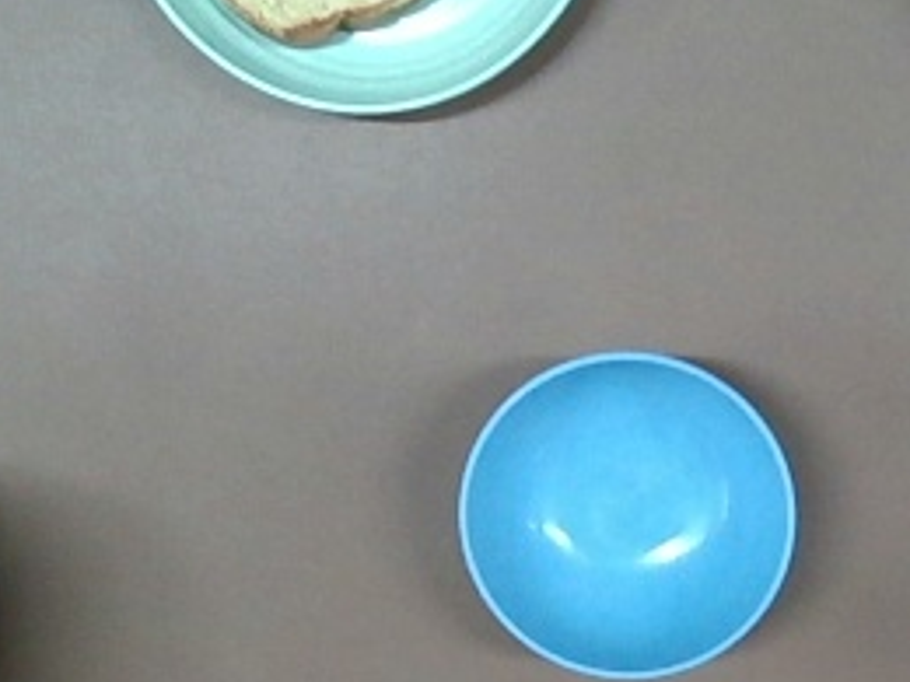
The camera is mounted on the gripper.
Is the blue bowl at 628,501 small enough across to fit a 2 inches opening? No.
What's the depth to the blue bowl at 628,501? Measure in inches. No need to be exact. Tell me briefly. 23 inches from the camera.
